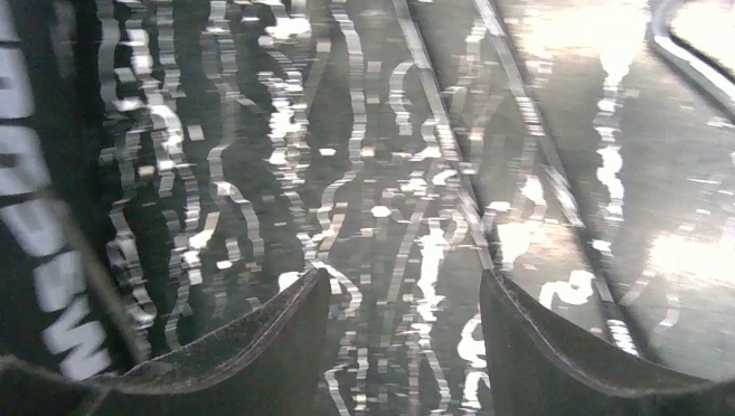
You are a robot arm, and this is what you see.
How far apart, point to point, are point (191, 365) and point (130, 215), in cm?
Close to 34.9 cm.
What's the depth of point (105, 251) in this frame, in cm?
Estimated at 40.1 cm.
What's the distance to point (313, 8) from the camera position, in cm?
Depth: 27.8 cm.
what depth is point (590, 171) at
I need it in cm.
Somewhere near 23.5 cm.
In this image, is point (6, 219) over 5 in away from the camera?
Yes
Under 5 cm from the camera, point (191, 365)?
No
